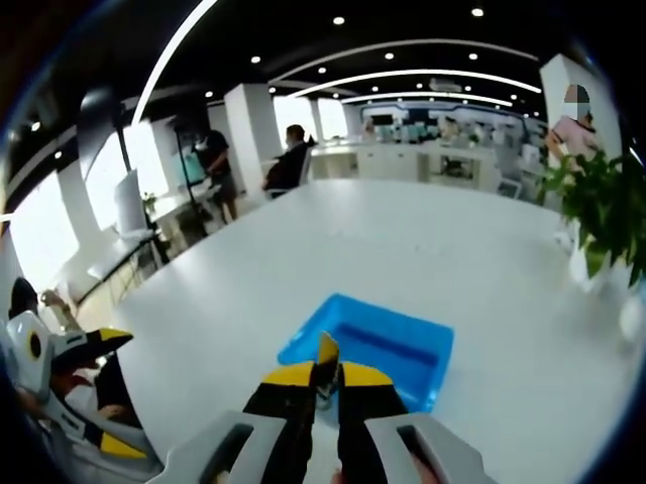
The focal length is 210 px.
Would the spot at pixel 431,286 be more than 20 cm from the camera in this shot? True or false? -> true
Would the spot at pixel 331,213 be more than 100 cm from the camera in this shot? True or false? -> false
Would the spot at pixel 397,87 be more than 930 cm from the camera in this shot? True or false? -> false
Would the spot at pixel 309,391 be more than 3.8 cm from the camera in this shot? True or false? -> true
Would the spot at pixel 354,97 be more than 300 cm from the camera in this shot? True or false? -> true
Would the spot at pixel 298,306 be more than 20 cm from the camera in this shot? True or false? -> true
